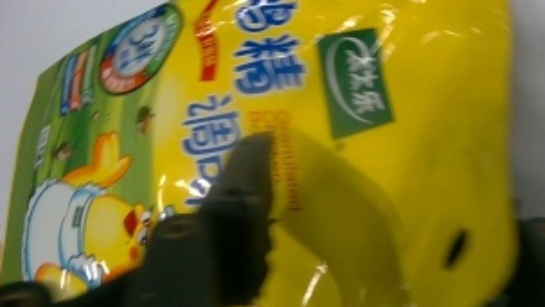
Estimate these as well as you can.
(1) Tell me which of the point at x=178, y=97 and the point at x=499, y=18 is more distant from the lens.
Solution: The point at x=178, y=97
(2) How far away does the point at x=121, y=96 sit from the point where this was shot?
Solution: 15.0 cm
(3) How long would a straight line from the point at x=22, y=26 to the point at x=527, y=40 be?
Solution: 28.7 cm
(4) What's the range from the camera to the point at x=527, y=40?
Solution: 10.6 cm
(5) Could you estimate how far the point at x=22, y=26 is from the camera?
Solution: 26.4 cm
(6) What's the distance between the point at x=499, y=18 and the point at x=506, y=263?
Solution: 5.5 cm
